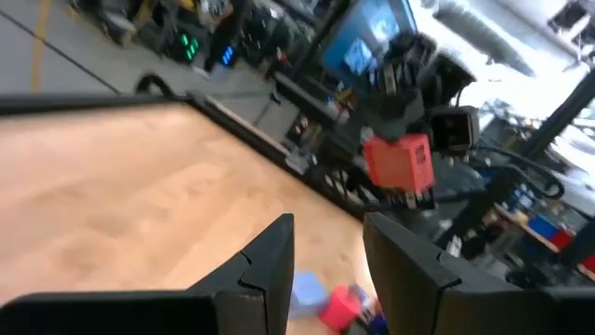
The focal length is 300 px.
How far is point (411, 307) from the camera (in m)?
0.070
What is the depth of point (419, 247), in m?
0.076
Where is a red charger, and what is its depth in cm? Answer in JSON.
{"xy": [400, 161], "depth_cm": 28.5}
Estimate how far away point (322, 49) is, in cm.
105.5
